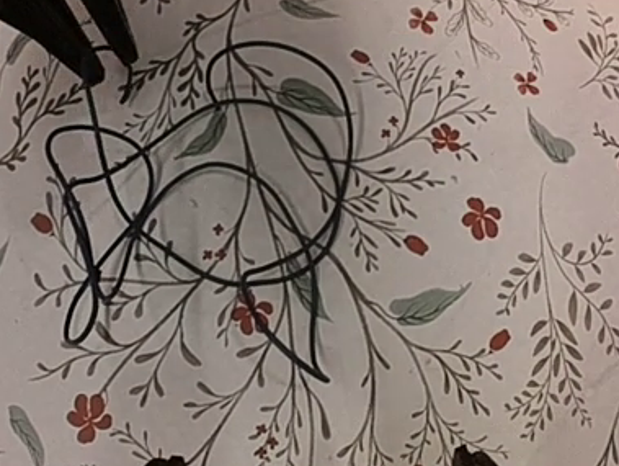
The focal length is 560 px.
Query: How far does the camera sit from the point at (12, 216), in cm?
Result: 20.5 cm
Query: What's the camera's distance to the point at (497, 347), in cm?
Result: 20.1 cm
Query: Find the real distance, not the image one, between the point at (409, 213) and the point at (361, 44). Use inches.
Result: 3.0 in
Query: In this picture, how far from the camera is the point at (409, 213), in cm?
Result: 21.2 cm
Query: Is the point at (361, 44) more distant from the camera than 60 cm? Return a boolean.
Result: false
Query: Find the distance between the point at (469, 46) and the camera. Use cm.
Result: 23.0 cm
